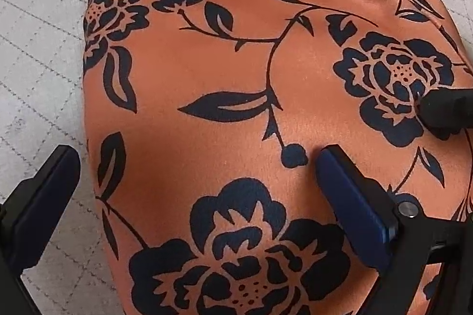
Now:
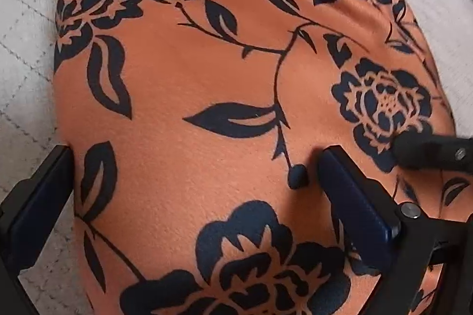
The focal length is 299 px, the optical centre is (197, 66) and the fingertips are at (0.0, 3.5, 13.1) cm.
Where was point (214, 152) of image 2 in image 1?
[205, 136]
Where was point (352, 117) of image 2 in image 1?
[361, 91]
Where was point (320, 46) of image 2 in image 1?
[319, 28]
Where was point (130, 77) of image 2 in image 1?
[136, 78]
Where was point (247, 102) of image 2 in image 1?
[238, 89]
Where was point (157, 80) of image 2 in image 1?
[158, 78]
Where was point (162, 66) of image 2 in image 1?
[161, 64]
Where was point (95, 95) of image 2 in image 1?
[109, 96]
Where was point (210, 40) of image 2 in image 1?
[207, 39]
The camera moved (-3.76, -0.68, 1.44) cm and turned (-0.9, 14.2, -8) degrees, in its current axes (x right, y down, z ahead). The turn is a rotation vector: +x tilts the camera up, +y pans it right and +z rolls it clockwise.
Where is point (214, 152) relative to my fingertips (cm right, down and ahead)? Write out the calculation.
In image 1: (205, 136)
Lens distortion: small
With the camera's turn undone = (205, 136) rotated by (0.9, -14.2, 8) degrees = (120, 128)
Shift in x = 120 − 214 = -94 px
Pixels from centre = 120 − 197 = -77 px
Depth = (focal length × move right − pixels from centre × move ahead) / shift = (299 × (-3.76) − (-77) × 1.44) / (-94) = (-1124.24 − (-110.88)) / (-94) = -1013.36 / (-94) = 10.8 cm
Right of the camera = (x − centre x) × depth / focal length = (214 − 197) × 10.8 / 299 = 0.6 cm
Down from the camera = (y − centre y) × depth / focal length = (152 − 66) × 10.8 / 299 = 3.1 cm
From the fingertips = (right, down, depth) − fingertips = (0.6, 3.1, 10.8) − (0.0, 3.5, 13.1) = (0.6, -0.4, -2.3) cm
If I closed now, would that point be between the fingertips? yes
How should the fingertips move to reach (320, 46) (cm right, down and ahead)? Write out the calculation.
In image 1: (319, 28)
Lens distortion: small
With the camera's turn undone = (319, 28) rotated by (0.9, -14.2, 8) degrees = (243, 37)
Shift in x = 243 − 320 = -77 px
Pixels from centre = 243 − 197 = 46 px
Depth = (focal length × move right − pixels from centre × move ahead) / shift = (299 × (-3.76) − 46 × 1.44) / (-77) = (-1124.24 − 66.24) / (-77) = -1190.48 / (-77) = 15.5 cm
Right of the camera ≈ 6.8 cm
Down from the camera ≈ -1.1 cm
From the fingertips = (right, down, depth) − fingertips = (6.8, -1.1, 15.5) − (0.0, 3.5, 13.1) = (6.8, -4.6, 2.4) cm
If I closed now, would that point be between the fingertips? no
